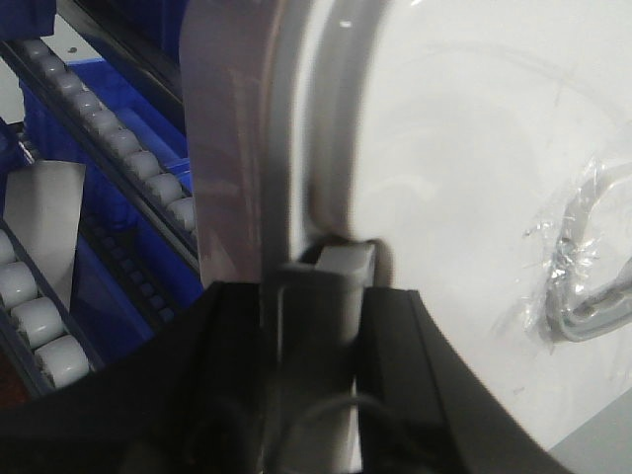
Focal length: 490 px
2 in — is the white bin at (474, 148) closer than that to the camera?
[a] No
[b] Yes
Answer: [a] No
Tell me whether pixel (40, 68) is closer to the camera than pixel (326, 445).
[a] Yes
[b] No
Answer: [b] No
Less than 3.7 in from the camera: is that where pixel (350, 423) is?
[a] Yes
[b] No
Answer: [b] No
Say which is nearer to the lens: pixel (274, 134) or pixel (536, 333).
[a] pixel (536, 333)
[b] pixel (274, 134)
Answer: [b] pixel (274, 134)
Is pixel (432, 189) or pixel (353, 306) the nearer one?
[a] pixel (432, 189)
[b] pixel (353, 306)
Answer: [b] pixel (353, 306)
